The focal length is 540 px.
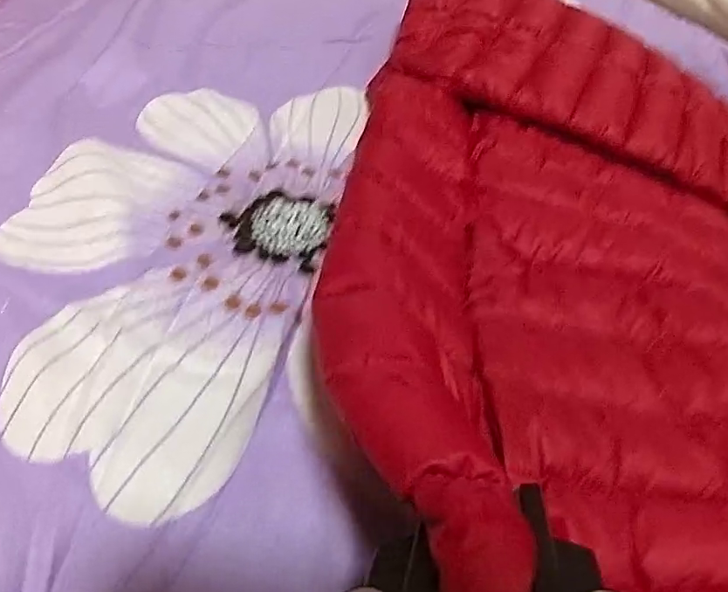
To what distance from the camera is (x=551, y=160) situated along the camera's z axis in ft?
0.85

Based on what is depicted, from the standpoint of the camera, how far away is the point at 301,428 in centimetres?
16.2

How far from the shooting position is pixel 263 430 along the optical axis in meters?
0.16

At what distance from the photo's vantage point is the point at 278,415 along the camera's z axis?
0.16 meters

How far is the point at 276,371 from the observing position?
0.567ft

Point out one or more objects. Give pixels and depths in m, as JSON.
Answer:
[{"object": "purple flowered bed cover", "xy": [52, 450], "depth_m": 0.141}, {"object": "red quilted puffer jacket", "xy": [664, 336], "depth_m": 0.192}]

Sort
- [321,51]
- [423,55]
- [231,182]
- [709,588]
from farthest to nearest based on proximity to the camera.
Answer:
1. [321,51]
2. [423,55]
3. [231,182]
4. [709,588]

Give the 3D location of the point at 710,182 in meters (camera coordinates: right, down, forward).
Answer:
(0.201, -0.075, 0.268)

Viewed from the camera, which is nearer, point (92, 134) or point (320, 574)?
point (320, 574)

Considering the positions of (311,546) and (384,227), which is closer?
(311,546)

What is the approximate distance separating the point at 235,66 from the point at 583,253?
232 mm

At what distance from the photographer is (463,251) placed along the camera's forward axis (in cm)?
20.6

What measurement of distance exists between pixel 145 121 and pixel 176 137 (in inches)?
0.94

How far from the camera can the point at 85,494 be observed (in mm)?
135

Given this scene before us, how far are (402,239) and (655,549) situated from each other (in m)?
0.13

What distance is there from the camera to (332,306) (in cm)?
16.2

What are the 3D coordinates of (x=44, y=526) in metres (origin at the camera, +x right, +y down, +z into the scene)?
(-0.097, 0.060, 0.125)

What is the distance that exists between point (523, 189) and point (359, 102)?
11.9 centimetres
